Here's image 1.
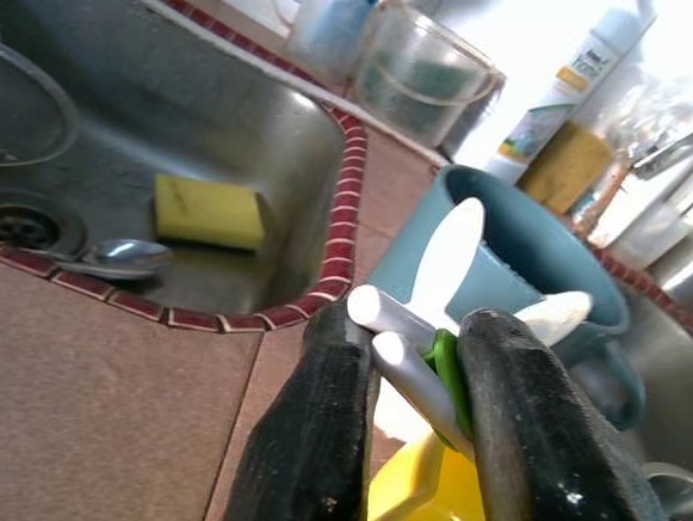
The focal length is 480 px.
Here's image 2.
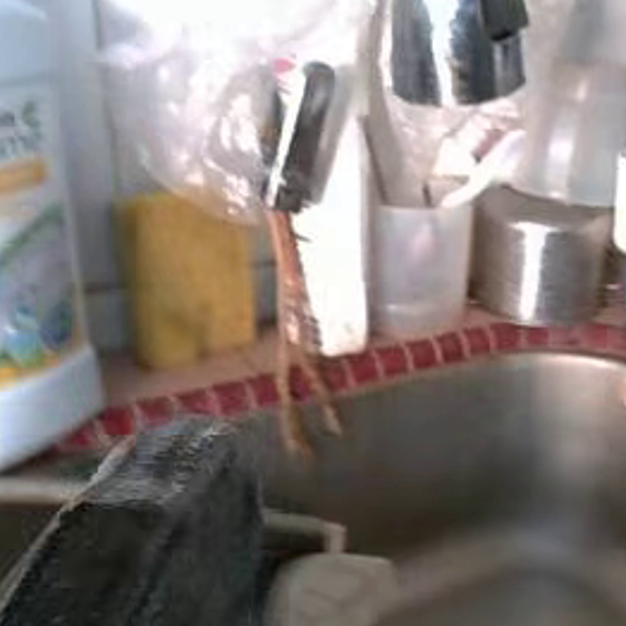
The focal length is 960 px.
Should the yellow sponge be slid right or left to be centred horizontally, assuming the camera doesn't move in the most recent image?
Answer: right
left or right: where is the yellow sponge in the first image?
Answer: left
